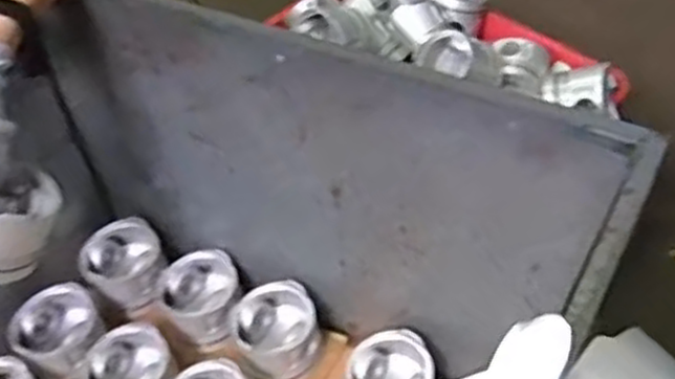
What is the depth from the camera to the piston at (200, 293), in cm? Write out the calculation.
Edge pixels: (202, 250), (202, 350)
Real span across the view ≈ 13.3 cm
Span in pixels = 350 - 250 = 100 px
Focal length ≈ 800 px
Depth = focal length · real span / span in pixels = 800 · 13.3 / 100 = 106.4 cm
